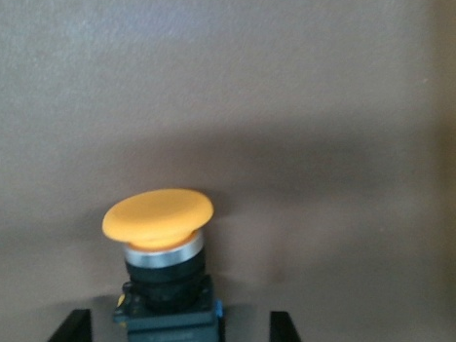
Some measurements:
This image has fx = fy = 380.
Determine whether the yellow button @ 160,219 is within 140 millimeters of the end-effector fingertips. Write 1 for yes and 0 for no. 1
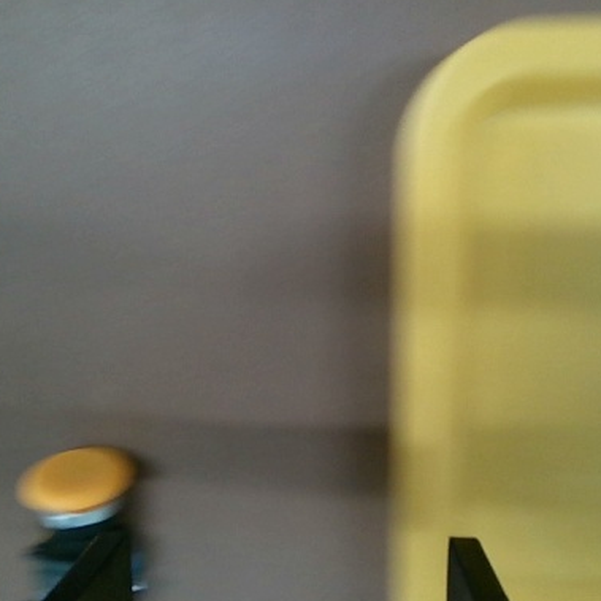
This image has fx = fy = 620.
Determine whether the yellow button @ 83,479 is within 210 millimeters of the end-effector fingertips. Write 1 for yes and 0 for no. 1
